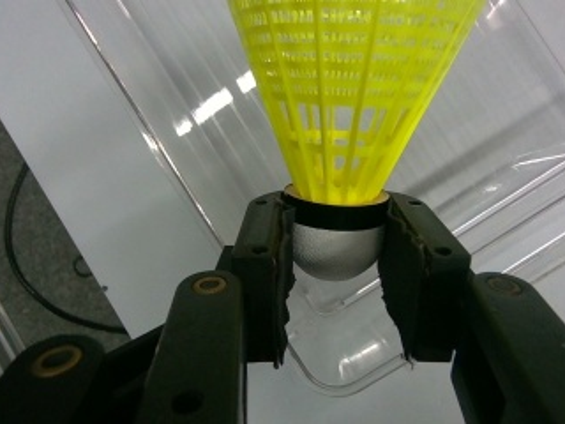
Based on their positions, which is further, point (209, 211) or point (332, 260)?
point (209, 211)

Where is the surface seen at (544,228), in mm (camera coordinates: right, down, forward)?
(119, 8, 168)

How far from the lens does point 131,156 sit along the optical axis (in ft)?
0.594

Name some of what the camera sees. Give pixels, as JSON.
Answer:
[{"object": "yellow plastic shuttlecock", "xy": [357, 98]}]

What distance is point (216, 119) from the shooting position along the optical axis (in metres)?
0.178

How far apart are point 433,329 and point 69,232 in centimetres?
17.3

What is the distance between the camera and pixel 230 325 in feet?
0.200

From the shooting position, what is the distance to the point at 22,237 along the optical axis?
2.546 ft

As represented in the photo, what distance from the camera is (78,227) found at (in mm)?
186

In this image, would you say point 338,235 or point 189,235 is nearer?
point 338,235

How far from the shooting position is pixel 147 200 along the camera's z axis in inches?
7.13

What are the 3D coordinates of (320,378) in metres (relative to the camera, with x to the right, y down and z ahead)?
(0.018, 0.078, 0.177)

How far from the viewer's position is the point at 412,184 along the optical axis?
0.563 ft

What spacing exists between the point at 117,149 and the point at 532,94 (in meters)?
0.191

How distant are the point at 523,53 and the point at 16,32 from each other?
0.234 metres

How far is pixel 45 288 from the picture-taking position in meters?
0.777

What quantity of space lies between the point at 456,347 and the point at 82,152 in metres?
0.177
